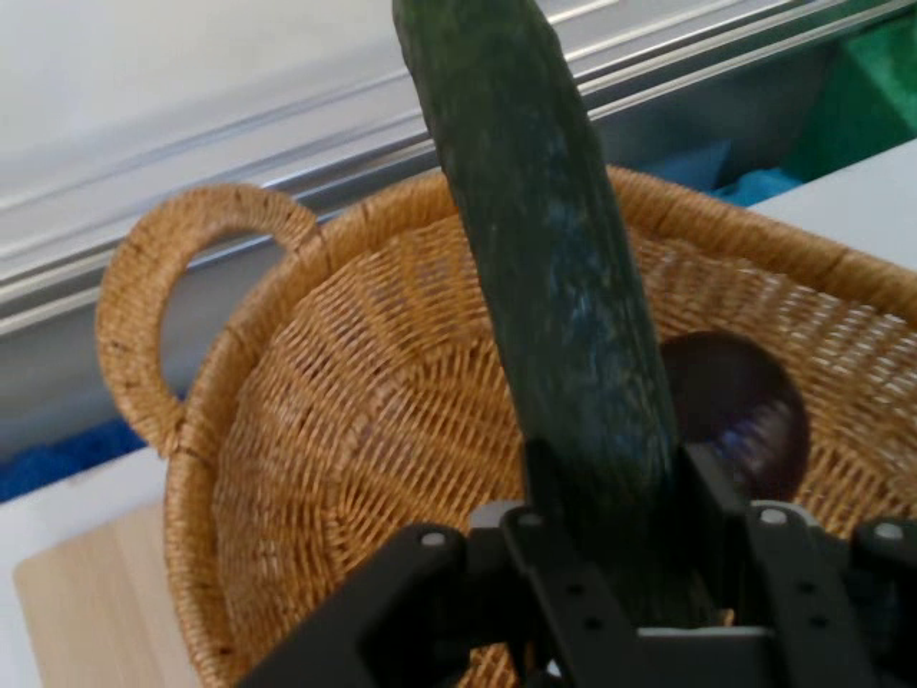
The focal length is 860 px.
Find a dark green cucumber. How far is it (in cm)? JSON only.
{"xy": [517, 144], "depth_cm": 16.5}
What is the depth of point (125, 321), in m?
0.303
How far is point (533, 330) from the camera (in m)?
0.168
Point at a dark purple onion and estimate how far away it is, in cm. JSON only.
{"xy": [740, 407], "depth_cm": 30.7}
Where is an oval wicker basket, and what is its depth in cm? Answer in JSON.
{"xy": [346, 416], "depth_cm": 37.7}
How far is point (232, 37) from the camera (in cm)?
48.6
